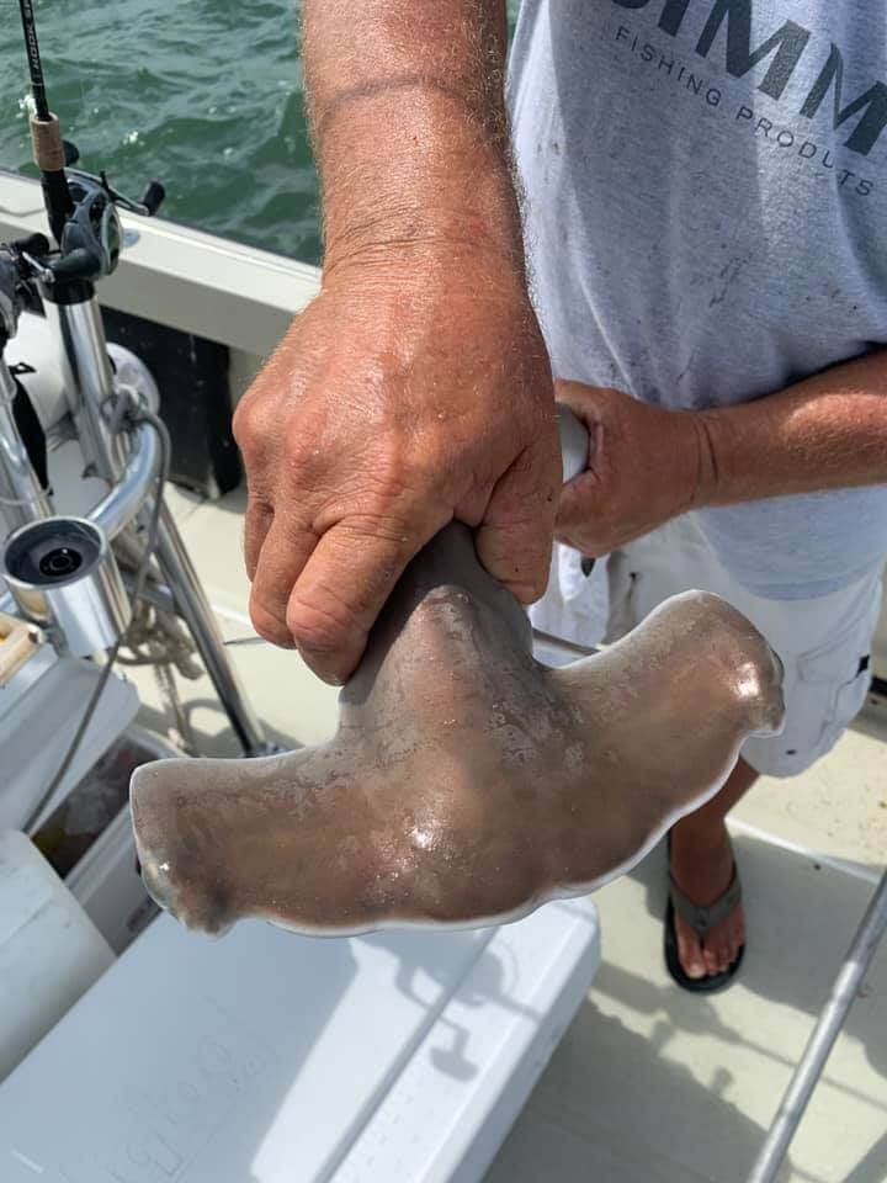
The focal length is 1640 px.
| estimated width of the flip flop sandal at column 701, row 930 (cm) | 9.2 |
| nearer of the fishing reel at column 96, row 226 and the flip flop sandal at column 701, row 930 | fishing reel |
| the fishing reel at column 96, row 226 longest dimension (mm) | 114 |
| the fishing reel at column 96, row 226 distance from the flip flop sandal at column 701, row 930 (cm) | 103.4 |
